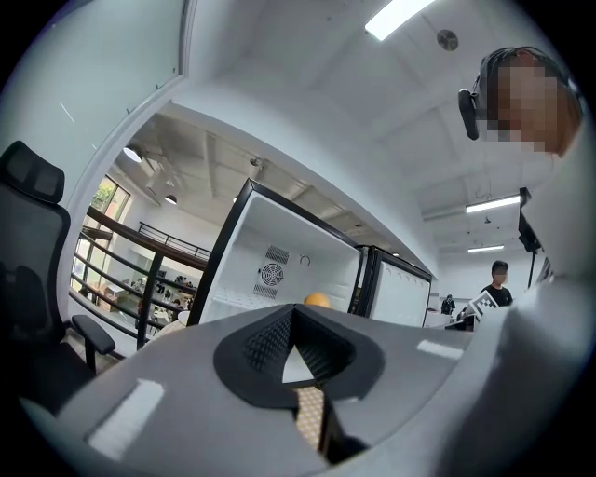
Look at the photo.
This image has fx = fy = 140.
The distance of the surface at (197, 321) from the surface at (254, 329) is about 9 in.
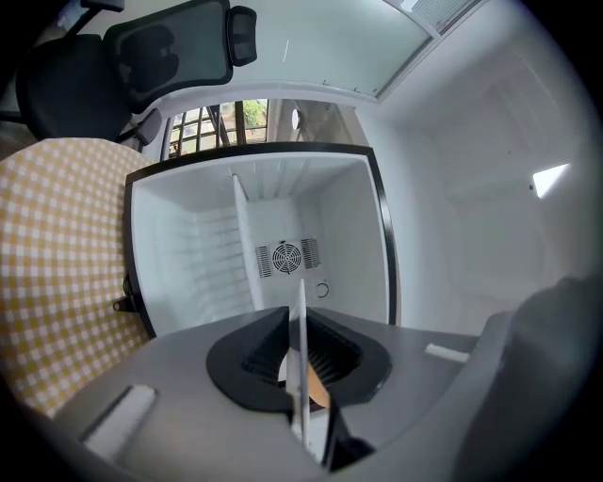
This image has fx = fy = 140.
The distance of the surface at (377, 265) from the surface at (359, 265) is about 2 in.
